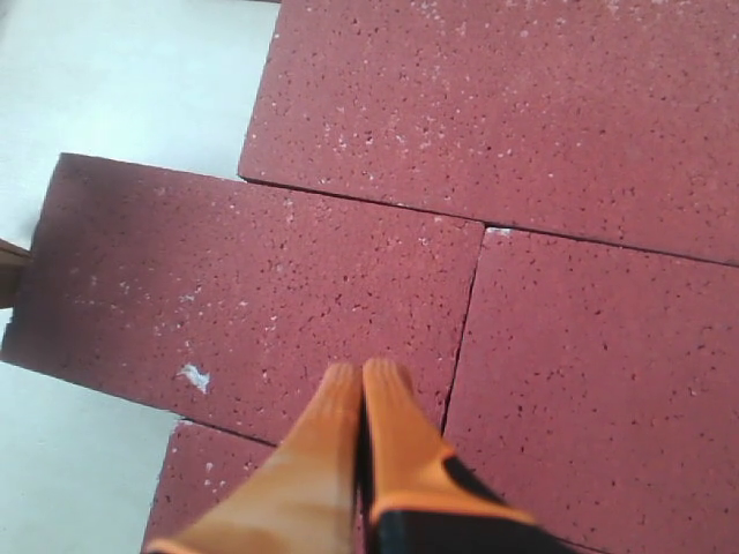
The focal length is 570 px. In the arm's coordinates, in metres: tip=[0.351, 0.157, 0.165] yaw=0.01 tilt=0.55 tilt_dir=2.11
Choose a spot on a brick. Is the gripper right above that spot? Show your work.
Brick: at (594, 410)
Going straight down, the gripper lands at: (452, 360)
Error right in the picture: about 0.057 m
Error up in the picture: about -0.018 m
Picture right, in the arm's axes = (cos(yaw), sin(yaw)) = (cos(0.01), sin(0.01)) = (1.000, 0.010)
Picture up, in the arm's axes = (-sin(yaw), cos(yaw)) = (-0.010, 1.000)
Move = error right * picture right + error up * picture up = 0.057 * (1.000, 0.010) + (-0.018) * (-0.010, 1.000) = (0.057, -0.017) m
Goal = tip + move = (0.351, 0.157) + (0.057, -0.017) = (0.408, 0.140) m
Length of the move = sqrt(0.057^2 + (-0.017)^2) = 0.059 m
Lined up (within 0.02 m)? 0.059 >= 0.02, so no
